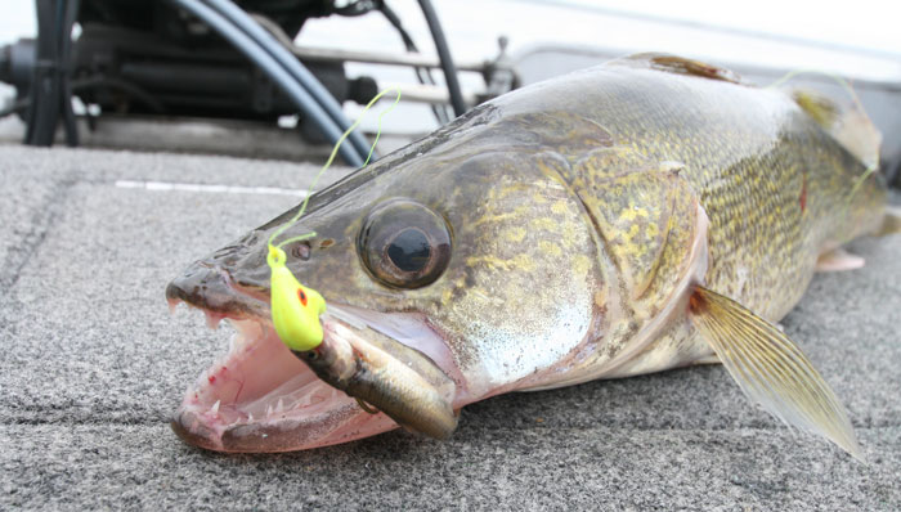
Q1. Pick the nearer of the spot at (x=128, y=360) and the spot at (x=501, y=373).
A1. the spot at (x=501, y=373)

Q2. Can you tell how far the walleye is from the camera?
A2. 0.382 meters

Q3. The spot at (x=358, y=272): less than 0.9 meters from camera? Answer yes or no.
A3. yes

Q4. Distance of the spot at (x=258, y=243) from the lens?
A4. 0.362 meters

